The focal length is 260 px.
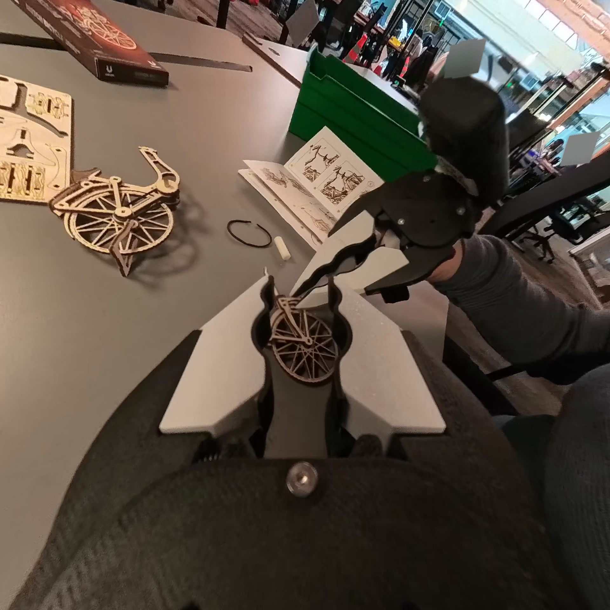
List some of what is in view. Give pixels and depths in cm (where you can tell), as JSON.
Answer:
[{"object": "green bin", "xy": [346, 105], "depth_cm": 42.3}, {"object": "grey sleeve", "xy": [515, 297], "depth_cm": 26.4}, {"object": "black ring", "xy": [249, 233]}, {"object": "short white peg", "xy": [281, 248], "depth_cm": 27.5}, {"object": "punched-out wooden sheet", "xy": [30, 142], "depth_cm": 21.1}, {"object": "dark box", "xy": [95, 36], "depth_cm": 31.2}]

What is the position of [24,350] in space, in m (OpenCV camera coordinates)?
(-0.154, 0.025, 0.141)

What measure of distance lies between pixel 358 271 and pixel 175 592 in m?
0.200

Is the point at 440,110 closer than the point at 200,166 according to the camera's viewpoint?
Yes

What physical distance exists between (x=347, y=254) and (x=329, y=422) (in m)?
0.142

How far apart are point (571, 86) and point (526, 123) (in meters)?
4.896

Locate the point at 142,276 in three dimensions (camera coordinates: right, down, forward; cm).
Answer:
(-12.4, -2.2, 19.5)

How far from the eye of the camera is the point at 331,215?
36.4 centimetres

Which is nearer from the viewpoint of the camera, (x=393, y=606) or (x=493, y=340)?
(x=393, y=606)

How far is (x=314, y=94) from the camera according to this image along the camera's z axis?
41.8cm

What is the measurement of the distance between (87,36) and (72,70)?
0.182 feet

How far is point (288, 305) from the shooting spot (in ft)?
0.756

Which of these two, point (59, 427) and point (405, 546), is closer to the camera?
point (405, 546)

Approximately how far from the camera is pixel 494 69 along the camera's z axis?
444.9 cm

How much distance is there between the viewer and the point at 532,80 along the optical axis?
14.954 feet

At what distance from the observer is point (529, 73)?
450.6cm

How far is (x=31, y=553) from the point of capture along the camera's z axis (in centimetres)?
10.7

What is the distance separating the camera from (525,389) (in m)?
1.714
